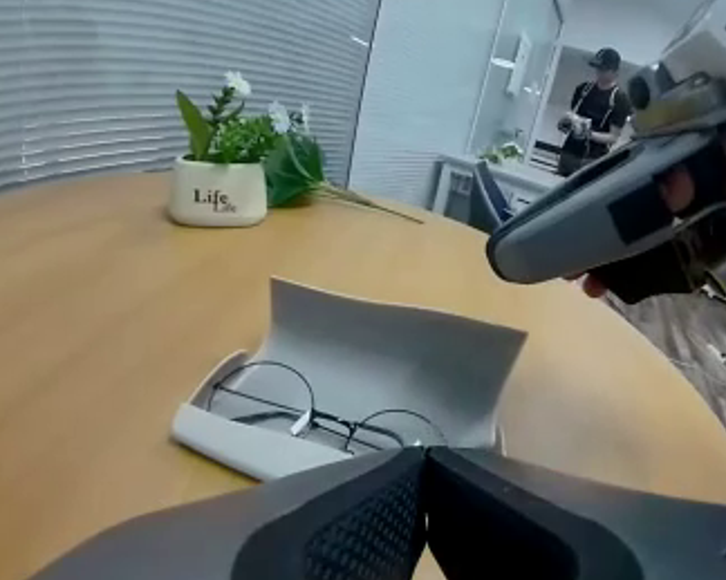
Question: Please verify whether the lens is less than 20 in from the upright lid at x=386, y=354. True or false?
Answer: true

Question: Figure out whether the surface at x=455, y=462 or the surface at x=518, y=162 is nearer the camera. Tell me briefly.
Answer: The surface at x=455, y=462 is nearer.

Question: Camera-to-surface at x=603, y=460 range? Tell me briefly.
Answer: That's 6.9 in.

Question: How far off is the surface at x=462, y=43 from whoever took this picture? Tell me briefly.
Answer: 58.3 in or so.

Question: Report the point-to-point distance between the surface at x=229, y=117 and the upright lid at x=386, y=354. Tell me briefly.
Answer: They're about 14.4 in apart.

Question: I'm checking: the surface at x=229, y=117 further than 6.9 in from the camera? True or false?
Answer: true

